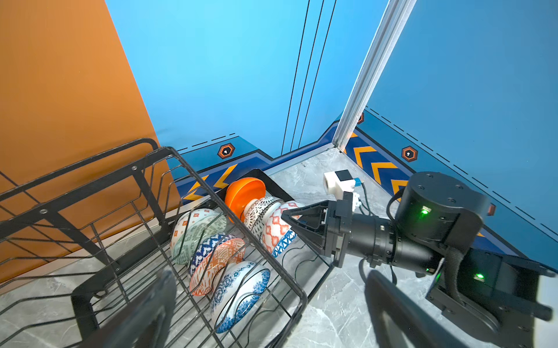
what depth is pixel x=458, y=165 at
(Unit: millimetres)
Maybe 493 millimetres.
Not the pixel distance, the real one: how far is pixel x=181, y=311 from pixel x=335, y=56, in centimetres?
It's about 63.1 centimetres.
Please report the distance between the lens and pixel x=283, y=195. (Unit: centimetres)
I'd estimate 49.2 centimetres.
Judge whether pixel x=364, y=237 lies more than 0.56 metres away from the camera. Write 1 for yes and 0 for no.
0
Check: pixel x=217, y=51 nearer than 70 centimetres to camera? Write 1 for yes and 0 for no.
1
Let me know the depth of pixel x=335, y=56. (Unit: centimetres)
Depth: 49.8 centimetres.
